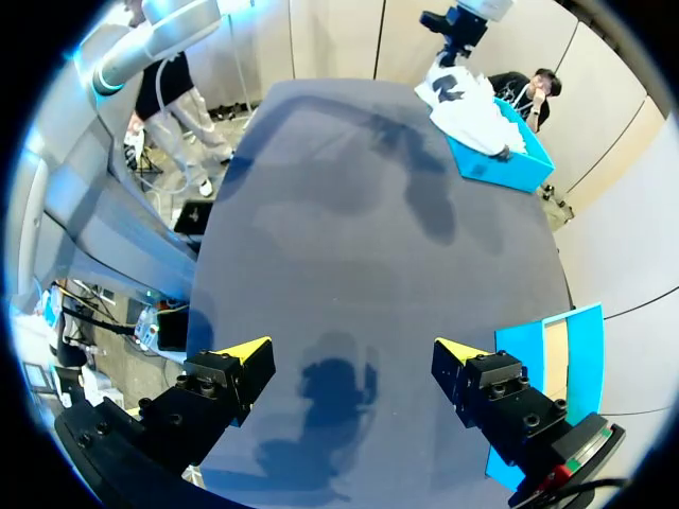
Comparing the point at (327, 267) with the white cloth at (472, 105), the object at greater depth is the point at (327, 267).
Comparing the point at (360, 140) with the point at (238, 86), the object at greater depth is the point at (238, 86).
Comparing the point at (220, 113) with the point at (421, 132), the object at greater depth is the point at (220, 113).
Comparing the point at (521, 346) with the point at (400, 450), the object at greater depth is the point at (521, 346).
